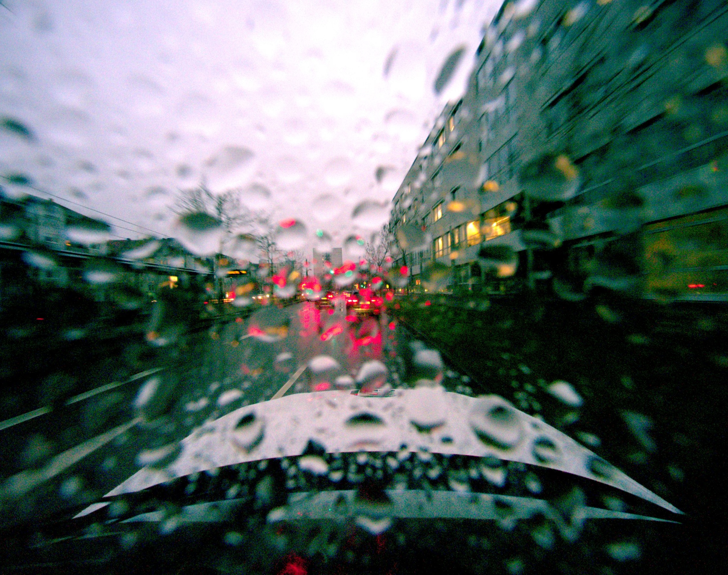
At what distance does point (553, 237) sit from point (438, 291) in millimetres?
17953

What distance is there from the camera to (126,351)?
23.8 feet

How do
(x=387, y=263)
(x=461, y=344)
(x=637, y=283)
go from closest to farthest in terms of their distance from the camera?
1. (x=461, y=344)
2. (x=637, y=283)
3. (x=387, y=263)

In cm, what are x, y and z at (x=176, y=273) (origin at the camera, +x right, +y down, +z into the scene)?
(-973, -62, 1375)

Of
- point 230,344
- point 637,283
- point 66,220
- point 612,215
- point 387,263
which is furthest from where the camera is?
point 66,220

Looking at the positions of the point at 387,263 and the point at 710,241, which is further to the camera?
the point at 387,263

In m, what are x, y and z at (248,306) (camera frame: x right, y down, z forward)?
(-8.83, 1.47, 19.93)

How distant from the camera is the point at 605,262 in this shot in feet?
37.7

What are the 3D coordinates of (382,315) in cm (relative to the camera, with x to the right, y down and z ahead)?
(67, 144, 1337)

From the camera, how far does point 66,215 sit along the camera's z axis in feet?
139

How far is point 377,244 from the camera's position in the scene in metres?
31.7

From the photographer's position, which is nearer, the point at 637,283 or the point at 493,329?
the point at 493,329

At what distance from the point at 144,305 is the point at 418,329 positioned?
9.54 meters

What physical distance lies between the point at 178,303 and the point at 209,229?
7220 mm

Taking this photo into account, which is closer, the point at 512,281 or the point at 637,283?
the point at 637,283

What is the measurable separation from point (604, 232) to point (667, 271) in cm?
278

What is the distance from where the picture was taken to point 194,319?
500 inches

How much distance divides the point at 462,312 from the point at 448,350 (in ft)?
18.0

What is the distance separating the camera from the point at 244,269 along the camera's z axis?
68.6 ft

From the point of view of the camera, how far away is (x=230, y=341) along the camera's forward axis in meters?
8.64

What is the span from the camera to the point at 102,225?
48.8 metres

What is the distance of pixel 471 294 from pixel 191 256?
82.8 meters

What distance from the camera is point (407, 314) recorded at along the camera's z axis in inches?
559
